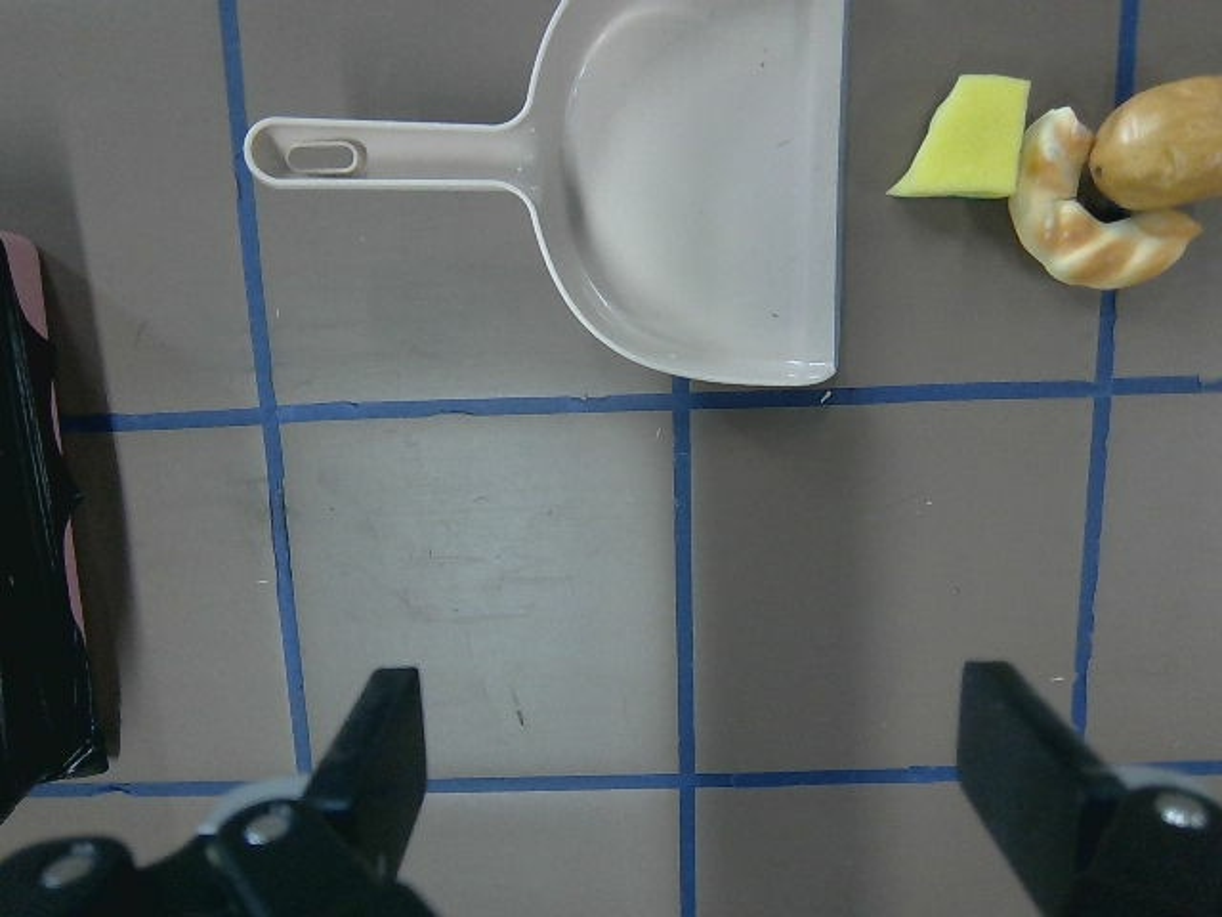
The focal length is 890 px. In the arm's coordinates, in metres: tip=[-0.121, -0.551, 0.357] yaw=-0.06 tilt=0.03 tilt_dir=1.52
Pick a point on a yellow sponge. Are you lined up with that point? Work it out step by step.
Yellow sponge: at (969, 148)
Where the gripper would land: (661, 415)
Offset right in the image ~ 0.156 m
Offset up in the image ~ 0.138 m
Image right, in the arm's axes = (cos(yaw), sin(yaw)) = (cos(-0.06), sin(-0.06)) = (0.998, -0.060)
Image up, in the arm's axes = (-sin(yaw), cos(yaw)) = (0.060, 0.998)
Move = offset right * image right + offset up * image up = 0.156 * (0.998, -0.060) + 0.138 * (0.060, 0.998) = (0.164, 0.128) m
Target = tip + move = (-0.121, -0.551) + (0.164, 0.128) = (0.043, -0.423) m
Length of the move = sqrt(0.164**2 + 0.128**2) = 0.208 m
Lined up (within 0.02 m)? 0.208 >= 0.02, so no
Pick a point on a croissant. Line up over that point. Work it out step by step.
Croissant: at (1083, 249)
Where the gripper would land: (661, 415)
Offset right in the image ~ 0.220 m
Offset up in the image ~ 0.086 m
Image right, in the arm's axes = (cos(yaw), sin(yaw)) = (cos(-0.06), sin(-0.06)) = (0.998, -0.060)
Image up, in the arm's axes = (-sin(yaw), cos(yaw)) = (0.060, 0.998)
Move = offset right * image right + offset up * image up = 0.220 * (0.998, -0.060) + 0.086 * (0.060, 0.998) = (0.225, 0.073) m
Target = tip + move = (-0.121, -0.551) + (0.225, 0.073) = (0.104, -0.478) m
Length of the move = sqrt(0.225**2 + 0.073**2) = 0.237 m
Lined up before the move (within 0.02 m)? 0.237 >= 0.02, so no
